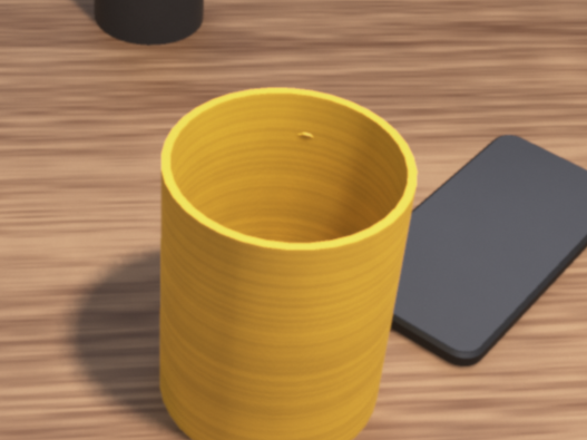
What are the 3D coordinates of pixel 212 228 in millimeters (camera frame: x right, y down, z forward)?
(-26, 3, 399)

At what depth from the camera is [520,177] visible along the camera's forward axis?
1.955ft

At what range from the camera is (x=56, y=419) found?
18.75 inches

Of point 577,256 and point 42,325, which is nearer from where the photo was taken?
point 42,325

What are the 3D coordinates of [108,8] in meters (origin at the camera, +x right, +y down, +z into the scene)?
(-0.098, -0.112, 0.664)

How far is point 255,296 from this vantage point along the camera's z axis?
0.410 meters

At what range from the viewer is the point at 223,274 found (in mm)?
409

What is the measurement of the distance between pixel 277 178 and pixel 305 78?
0.184 meters

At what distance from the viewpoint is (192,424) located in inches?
18.45

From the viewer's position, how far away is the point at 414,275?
53.9 cm

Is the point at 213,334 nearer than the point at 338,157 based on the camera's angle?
Yes

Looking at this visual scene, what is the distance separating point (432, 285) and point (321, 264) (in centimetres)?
14.4

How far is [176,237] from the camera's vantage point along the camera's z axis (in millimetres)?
419

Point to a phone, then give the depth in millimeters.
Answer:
(495, 245), 558 millimeters

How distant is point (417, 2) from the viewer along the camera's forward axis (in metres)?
0.724

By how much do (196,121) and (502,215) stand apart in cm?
18.6

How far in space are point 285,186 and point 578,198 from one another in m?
0.169

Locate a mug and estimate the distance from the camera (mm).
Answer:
(279, 310), 413 mm

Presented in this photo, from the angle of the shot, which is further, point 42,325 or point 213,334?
point 42,325
